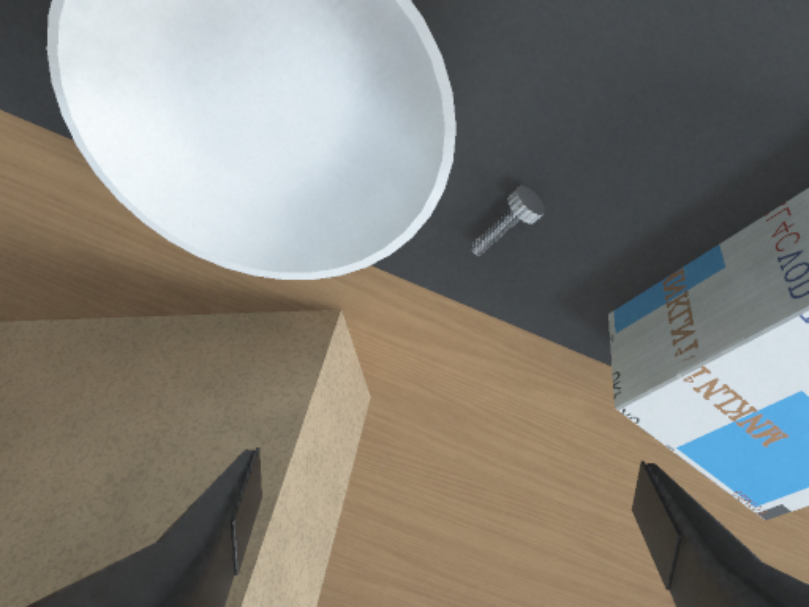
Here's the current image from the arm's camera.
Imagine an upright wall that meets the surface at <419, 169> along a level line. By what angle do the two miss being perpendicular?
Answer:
46 deg
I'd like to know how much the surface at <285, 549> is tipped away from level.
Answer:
90 deg
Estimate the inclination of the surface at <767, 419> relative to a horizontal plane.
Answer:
0 deg
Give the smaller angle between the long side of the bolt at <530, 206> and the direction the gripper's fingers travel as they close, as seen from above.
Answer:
56 deg
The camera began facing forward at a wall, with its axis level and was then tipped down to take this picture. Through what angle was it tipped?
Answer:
47 deg
